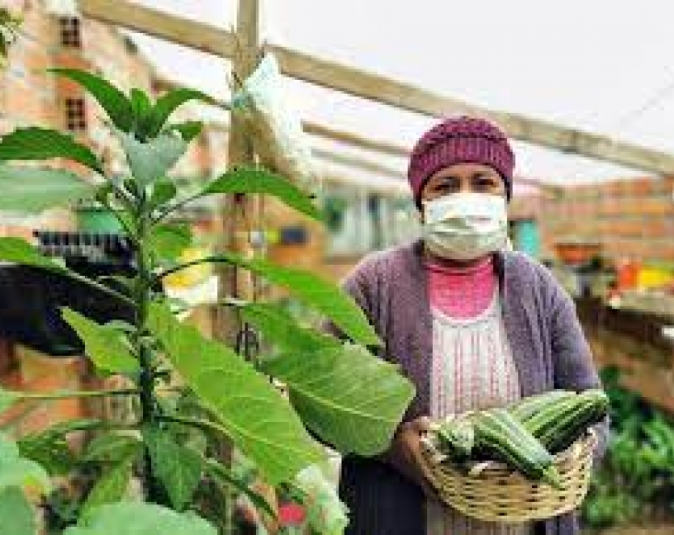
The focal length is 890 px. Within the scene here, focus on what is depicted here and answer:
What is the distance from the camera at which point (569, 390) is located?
164 cm

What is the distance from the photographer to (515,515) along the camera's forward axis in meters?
1.36

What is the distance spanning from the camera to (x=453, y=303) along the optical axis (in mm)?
1664

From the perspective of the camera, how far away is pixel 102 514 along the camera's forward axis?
1.91 ft

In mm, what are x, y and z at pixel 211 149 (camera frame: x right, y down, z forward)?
(-825, -776, 5863)

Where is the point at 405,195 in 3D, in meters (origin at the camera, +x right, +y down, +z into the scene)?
(0.66, -0.69, 8.47)

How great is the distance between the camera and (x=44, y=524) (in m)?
2.03

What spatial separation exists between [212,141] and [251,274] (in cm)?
464

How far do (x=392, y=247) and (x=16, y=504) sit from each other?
1255mm

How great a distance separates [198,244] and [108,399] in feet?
2.13

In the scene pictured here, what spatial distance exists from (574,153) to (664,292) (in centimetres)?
71

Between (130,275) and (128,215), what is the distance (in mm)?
332

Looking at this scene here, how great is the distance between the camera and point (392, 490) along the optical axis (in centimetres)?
165

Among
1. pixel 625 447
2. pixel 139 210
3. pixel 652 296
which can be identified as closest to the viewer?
pixel 139 210

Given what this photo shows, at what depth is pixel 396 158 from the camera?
4.92 metres

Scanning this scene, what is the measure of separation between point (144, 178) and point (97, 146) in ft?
6.61

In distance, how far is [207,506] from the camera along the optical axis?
1.32 m

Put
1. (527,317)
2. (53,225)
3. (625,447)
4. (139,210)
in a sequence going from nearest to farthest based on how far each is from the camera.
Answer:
(139,210) → (527,317) → (53,225) → (625,447)

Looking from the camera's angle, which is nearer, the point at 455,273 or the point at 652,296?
the point at 455,273

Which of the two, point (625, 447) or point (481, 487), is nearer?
point (481, 487)

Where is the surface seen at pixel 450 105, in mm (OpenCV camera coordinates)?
(336, -480, 2631)

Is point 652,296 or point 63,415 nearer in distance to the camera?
point 63,415

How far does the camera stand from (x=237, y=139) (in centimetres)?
147
